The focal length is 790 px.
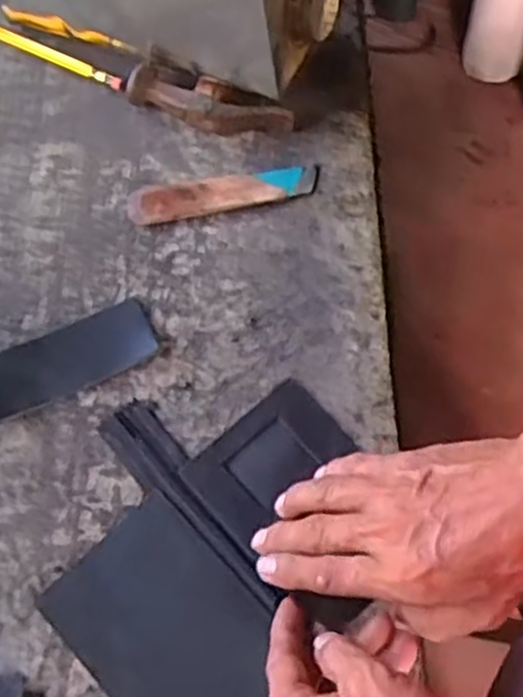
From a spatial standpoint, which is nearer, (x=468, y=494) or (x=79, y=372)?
(x=468, y=494)

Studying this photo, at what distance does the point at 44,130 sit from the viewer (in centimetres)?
57.6

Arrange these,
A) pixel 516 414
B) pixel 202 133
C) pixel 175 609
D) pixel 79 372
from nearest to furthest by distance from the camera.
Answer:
1. pixel 175 609
2. pixel 79 372
3. pixel 202 133
4. pixel 516 414

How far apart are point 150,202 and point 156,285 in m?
0.06

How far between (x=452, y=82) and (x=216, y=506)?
139.6cm

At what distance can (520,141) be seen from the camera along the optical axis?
1.54 m

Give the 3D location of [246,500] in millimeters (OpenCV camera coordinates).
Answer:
(-8, 89, 478)

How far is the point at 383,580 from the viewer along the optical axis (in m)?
0.39

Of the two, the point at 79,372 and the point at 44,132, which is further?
the point at 44,132

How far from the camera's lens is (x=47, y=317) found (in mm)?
522

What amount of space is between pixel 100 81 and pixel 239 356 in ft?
0.80

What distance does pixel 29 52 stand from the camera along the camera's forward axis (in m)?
0.60

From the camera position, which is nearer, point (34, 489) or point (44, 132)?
point (34, 489)

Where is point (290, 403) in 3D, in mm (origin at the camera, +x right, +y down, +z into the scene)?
(18, 34, 495)

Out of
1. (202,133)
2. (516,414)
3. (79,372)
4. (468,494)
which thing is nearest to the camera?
(468,494)

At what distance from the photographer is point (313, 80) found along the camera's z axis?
58.6 cm

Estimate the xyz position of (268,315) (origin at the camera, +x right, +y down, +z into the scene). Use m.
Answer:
(0.004, -0.022, 0.522)

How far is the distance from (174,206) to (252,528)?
0.730ft

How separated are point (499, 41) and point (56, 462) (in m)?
1.49

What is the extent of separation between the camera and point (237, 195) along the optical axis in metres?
0.55

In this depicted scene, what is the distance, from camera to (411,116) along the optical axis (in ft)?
5.12

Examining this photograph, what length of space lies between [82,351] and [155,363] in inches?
1.83

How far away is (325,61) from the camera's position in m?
0.59
